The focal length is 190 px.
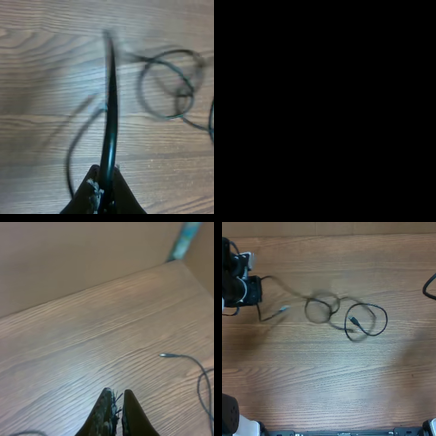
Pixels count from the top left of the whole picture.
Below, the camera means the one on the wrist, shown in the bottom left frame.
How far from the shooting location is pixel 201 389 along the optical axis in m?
0.50

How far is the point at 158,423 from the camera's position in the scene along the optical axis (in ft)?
1.51

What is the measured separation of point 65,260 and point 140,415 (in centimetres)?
50.3

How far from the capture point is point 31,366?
1.687ft

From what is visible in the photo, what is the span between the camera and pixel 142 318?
596mm

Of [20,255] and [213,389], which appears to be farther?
[213,389]

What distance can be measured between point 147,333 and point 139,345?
0.157 feet

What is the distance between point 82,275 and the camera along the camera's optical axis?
1.901ft

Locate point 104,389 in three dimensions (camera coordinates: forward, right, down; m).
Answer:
(0.469, -0.005, 0.148)

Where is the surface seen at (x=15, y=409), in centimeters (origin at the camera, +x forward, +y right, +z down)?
(46.7, -21.2, 18.9)

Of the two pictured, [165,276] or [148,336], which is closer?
[148,336]

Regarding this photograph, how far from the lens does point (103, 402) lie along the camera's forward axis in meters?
0.07

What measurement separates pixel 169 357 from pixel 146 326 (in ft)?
0.37

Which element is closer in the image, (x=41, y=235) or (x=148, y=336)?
(x=41, y=235)

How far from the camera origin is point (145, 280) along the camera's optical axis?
0.67 metres

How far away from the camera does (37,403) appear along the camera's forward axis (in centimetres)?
47.4

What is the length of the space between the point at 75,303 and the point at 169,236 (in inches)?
14.52
